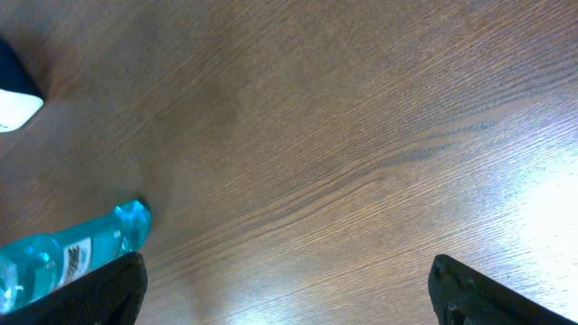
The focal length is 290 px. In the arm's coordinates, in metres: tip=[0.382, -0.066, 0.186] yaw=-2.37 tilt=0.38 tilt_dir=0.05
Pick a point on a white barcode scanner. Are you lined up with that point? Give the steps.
White barcode scanner: at (21, 96)
Where the gripper would land: (346, 163)
Offset right in the image ≈ -0.376 m
Offset up in the image ≈ 0.065 m
Image right, in the arm's axes = (cos(yaw), sin(yaw)) = (cos(-2.37), sin(-2.37)) = (-0.717, -0.697)
Image up, in the arm's axes = (-sin(yaw), cos(yaw)) = (0.697, -0.717)
Move = offset right × image right + offset up × image up = -0.376 × (-0.717, -0.697) + 0.065 × (0.697, -0.717) = (0.315, 0.215) m
Target = tip + move = (0.382, -0.066) + (0.315, 0.215) = (0.697, 0.149) m
Distance to move = √(0.315² + 0.215²) = 0.381 m
Lined up (within 0.02 m)? 0.381 ≥ 0.02, so no
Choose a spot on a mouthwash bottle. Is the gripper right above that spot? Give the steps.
Mouthwash bottle: at (49, 258)
Where the gripper would land: (346, 163)
Offset right in the image ≈ -0.246 m
Offset up in the image ≈ -0.080 m
Image right, in the arm's axes = (cos(yaw), sin(yaw)) = (cos(-2.37), sin(-2.37)) = (-0.717, -0.697)
Image up, in the arm's axes = (-sin(yaw), cos(yaw)) = (0.697, -0.717)
Move = offset right × image right + offset up × image up = -0.246 × (-0.717, -0.697) + (-0.080) × (0.697, -0.717) = (0.121, 0.229) m
Target = tip + move = (0.382, -0.066) + (0.121, 0.229) = (0.503, 0.163) m
Distance to move = √(0.121² + 0.229²) = 0.259 m
Lined up (within 0.02 m)? 0.259 ≥ 0.02, so no
